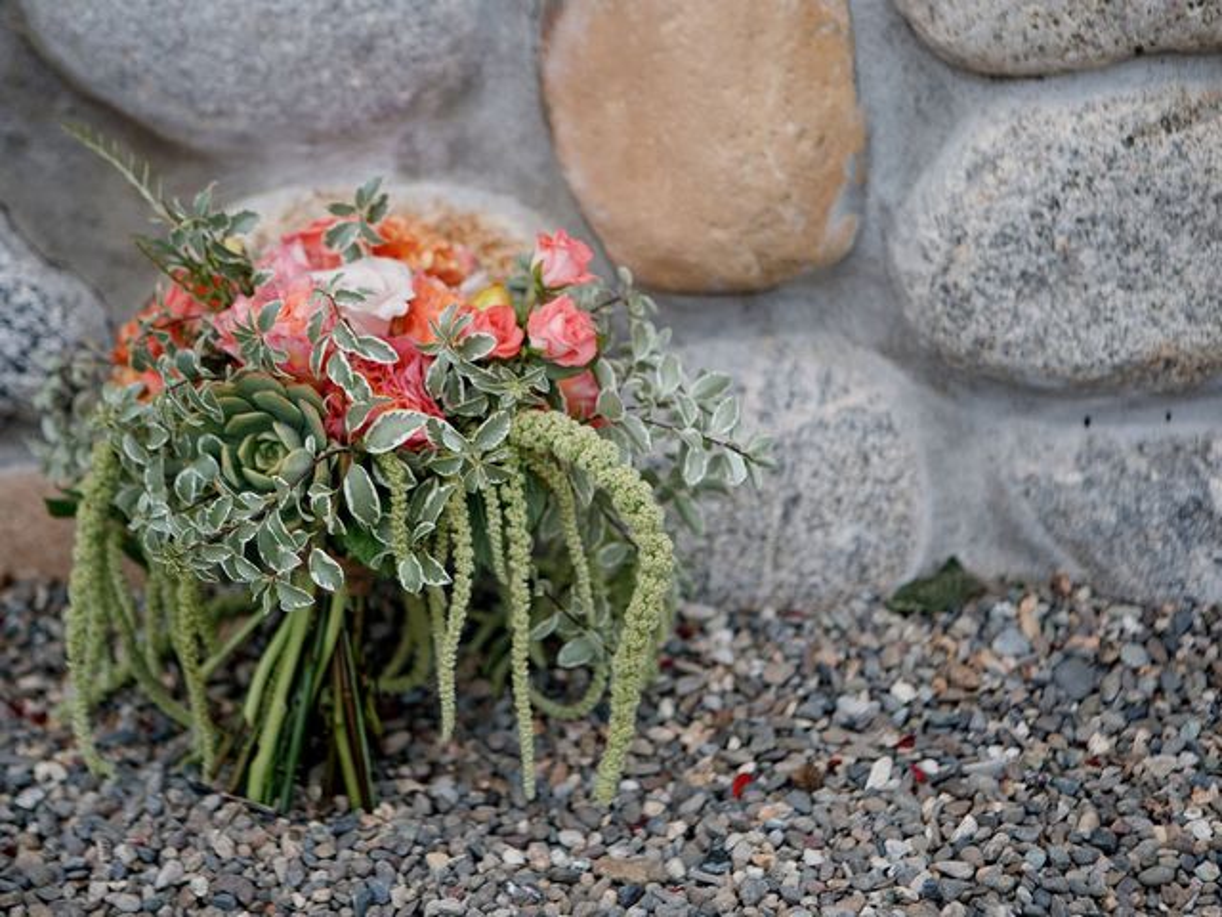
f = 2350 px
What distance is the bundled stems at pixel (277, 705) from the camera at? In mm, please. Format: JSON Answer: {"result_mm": 1468}
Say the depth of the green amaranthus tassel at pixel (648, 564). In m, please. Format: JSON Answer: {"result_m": 1.335}
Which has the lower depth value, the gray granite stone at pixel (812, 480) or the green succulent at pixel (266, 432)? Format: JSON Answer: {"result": "green succulent"}
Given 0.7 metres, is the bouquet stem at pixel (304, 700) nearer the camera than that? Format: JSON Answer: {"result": false}
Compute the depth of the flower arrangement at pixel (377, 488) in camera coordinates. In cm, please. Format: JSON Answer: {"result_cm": 138.1}
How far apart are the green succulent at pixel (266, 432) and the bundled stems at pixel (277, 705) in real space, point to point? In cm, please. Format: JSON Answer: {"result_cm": 19.2}
